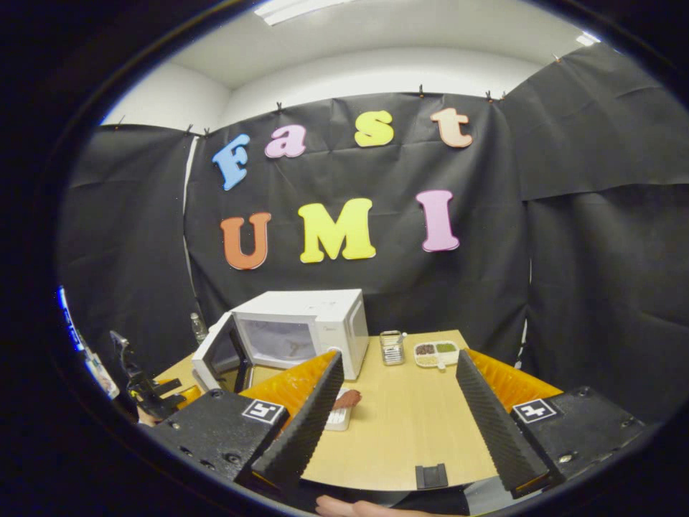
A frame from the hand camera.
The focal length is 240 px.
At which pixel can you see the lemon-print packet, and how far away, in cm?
I don't see a lemon-print packet.
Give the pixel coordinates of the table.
(x=397, y=431)
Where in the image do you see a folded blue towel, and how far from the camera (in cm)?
No folded blue towel in view, so I can't say.
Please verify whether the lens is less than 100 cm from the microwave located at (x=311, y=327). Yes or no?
Yes.
